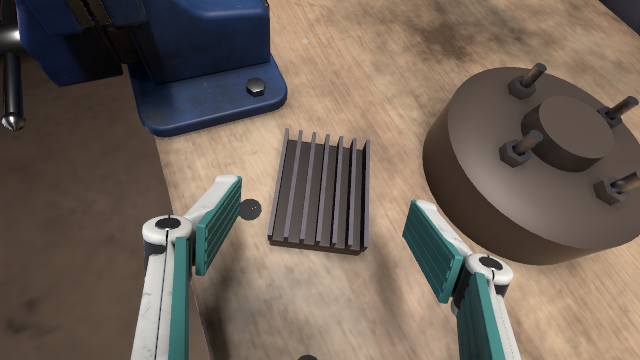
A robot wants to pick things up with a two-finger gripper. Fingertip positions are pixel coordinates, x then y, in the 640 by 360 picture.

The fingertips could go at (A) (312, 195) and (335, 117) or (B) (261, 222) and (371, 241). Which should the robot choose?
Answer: B

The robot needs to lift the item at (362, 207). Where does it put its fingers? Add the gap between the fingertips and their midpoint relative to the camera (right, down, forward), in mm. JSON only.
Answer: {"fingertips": [[264, 187], [374, 202]], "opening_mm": 90, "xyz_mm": [0, 12, 259]}

